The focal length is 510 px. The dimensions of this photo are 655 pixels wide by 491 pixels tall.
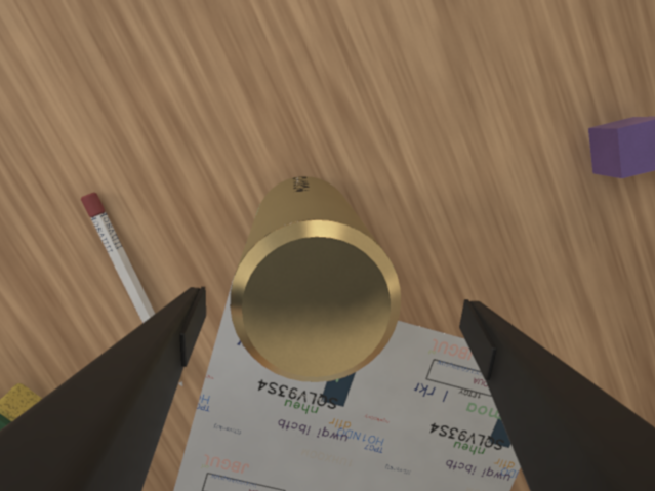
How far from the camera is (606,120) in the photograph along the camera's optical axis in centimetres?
28.1

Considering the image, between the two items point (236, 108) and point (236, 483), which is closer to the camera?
point (236, 108)

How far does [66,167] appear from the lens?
0.27 meters

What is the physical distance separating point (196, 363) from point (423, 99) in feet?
0.65

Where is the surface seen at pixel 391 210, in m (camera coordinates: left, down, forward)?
(-0.036, -0.019, 0.284)

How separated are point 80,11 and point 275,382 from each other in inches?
8.88

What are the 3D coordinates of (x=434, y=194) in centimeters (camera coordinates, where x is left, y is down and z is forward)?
(-5.9, -2.9, 28.4)

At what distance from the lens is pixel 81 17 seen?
0.819 feet

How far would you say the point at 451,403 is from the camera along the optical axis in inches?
12.44

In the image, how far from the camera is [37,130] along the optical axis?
26.0 cm

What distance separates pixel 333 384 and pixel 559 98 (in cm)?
20.6

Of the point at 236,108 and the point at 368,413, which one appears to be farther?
the point at 368,413

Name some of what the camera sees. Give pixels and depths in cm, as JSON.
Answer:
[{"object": "block", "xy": [629, 147], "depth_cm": 26.0}, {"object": "can", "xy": [313, 285], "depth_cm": 15.1}, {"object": "pencil", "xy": [118, 256], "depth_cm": 27.1}]

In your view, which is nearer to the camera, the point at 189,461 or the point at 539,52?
the point at 539,52

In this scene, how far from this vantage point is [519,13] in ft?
0.87

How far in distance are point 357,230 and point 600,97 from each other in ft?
0.66

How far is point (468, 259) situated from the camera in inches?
11.60

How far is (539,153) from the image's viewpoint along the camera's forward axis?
11.14 inches
